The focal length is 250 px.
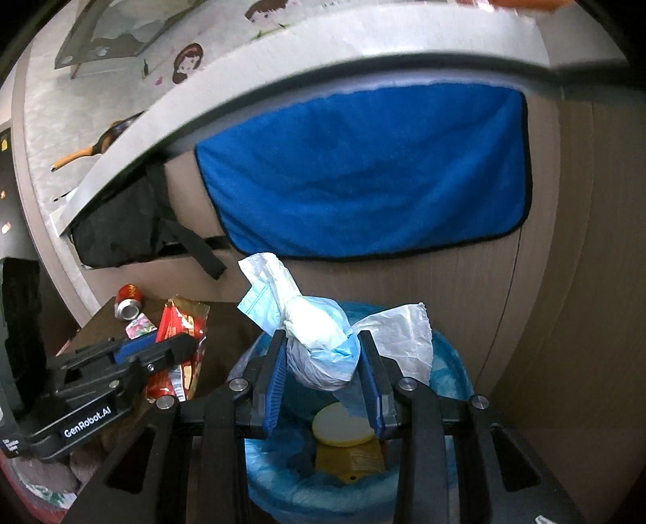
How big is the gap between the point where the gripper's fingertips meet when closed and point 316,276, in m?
0.187

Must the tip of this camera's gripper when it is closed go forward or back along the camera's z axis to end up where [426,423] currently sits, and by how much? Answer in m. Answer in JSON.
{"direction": "back", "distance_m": 0.072}

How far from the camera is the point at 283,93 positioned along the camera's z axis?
20.4cm

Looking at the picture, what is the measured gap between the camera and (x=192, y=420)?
62 mm

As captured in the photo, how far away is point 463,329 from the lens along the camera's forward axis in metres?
0.293

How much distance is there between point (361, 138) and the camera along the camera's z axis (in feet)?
0.643

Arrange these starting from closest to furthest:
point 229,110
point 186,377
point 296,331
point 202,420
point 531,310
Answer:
point 202,420 < point 296,331 < point 186,377 < point 229,110 < point 531,310

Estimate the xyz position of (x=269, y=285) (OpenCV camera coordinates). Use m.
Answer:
(-0.030, 0.007, 0.144)

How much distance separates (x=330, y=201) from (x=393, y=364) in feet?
0.608

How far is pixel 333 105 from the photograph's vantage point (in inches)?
7.33

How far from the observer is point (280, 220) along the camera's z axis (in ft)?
0.868

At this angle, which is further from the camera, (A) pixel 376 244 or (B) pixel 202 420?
(A) pixel 376 244

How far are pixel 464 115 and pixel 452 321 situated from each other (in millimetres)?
247

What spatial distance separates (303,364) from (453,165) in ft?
0.660

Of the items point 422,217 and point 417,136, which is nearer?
point 417,136

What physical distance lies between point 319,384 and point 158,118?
0.336 meters

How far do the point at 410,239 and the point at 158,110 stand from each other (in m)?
0.339

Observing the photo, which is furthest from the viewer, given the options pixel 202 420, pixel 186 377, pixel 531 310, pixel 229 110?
pixel 531 310

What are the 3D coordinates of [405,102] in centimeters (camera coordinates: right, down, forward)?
(7.2, -14.7, 16.8)

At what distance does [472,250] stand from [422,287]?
0.075 m

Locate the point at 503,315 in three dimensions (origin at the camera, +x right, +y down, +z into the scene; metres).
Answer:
(0.241, 0.055, 0.261)

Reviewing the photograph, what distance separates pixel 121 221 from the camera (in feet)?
1.195

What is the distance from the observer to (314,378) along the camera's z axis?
11.1cm

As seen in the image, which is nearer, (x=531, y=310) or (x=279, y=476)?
(x=279, y=476)

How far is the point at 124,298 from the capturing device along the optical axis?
426 mm

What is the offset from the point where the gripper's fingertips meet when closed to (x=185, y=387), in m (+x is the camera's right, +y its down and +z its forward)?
(-0.096, 0.043, 0.012)

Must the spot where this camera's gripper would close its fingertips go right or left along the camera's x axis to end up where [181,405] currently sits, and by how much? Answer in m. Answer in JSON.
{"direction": "left", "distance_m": 0.050}
